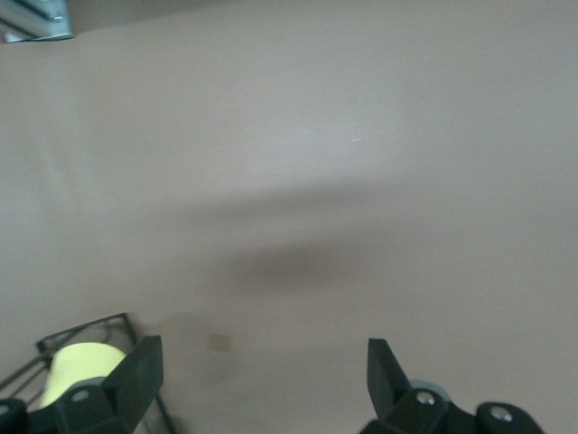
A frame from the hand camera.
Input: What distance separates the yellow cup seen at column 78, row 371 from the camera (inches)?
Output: Close to 11.8 inches.
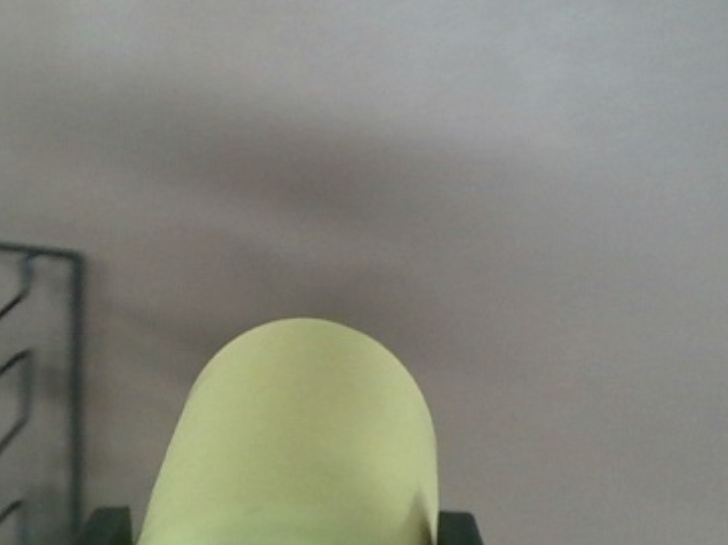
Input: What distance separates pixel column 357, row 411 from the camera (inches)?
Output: Close to 6.0 inches.
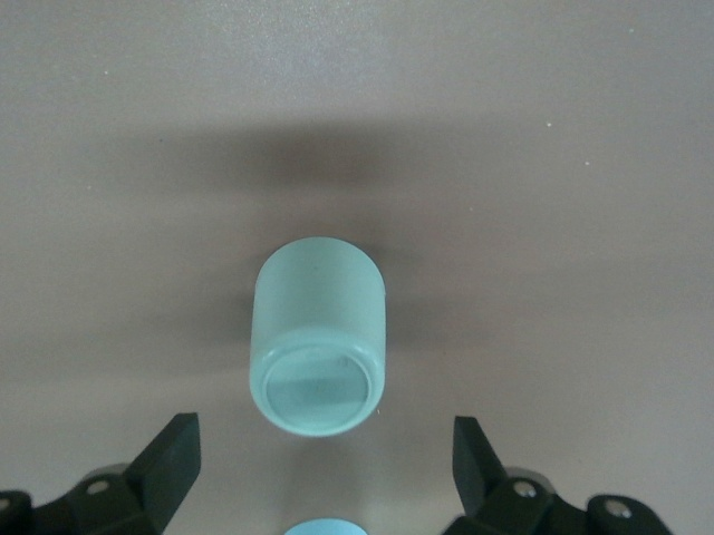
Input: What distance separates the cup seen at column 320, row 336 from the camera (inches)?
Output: Close to 6.7 inches.
